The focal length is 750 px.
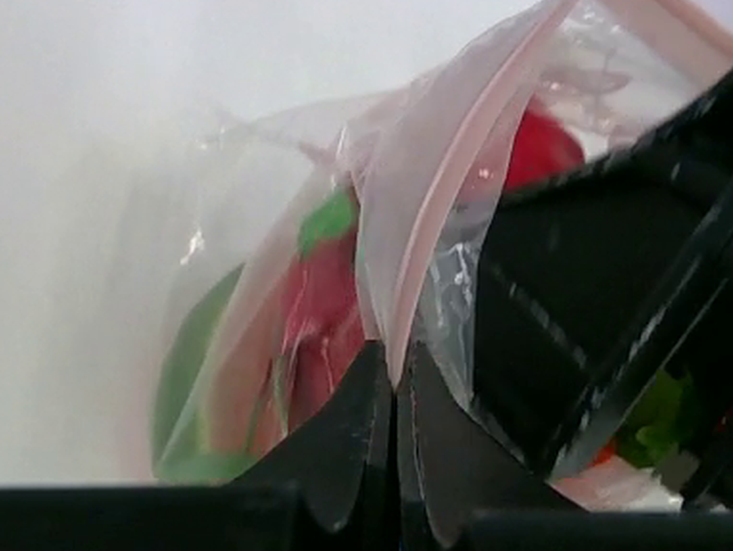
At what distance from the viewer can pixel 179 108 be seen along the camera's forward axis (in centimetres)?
38.8

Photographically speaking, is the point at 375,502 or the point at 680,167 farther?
the point at 680,167

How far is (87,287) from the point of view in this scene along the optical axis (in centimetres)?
32.3

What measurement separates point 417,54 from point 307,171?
168 mm

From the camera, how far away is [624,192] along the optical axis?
0.484 feet

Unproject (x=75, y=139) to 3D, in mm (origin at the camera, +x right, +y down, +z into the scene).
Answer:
(-133, -62, 344)

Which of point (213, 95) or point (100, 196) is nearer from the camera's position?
point (100, 196)

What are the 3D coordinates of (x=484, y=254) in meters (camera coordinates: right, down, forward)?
(0.026, -0.005, 0.166)

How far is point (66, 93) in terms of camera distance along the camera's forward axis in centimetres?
35.0

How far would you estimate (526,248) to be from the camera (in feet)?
0.529

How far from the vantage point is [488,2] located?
2.088 feet

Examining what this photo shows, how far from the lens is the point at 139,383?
0.323 metres

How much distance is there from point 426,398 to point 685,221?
6.3 cm

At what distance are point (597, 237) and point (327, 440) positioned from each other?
0.081 metres

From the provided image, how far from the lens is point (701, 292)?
0.406 feet

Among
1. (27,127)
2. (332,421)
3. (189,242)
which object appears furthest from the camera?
(189,242)

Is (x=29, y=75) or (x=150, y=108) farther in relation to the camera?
(x=150, y=108)

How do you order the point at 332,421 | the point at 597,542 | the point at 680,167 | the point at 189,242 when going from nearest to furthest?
the point at 597,542 < the point at 332,421 < the point at 680,167 < the point at 189,242

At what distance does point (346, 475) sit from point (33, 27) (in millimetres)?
338

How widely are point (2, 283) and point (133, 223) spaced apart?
0.065 meters

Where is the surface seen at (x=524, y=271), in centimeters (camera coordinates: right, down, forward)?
(3.4, -0.1, 16.0)

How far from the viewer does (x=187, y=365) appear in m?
0.337
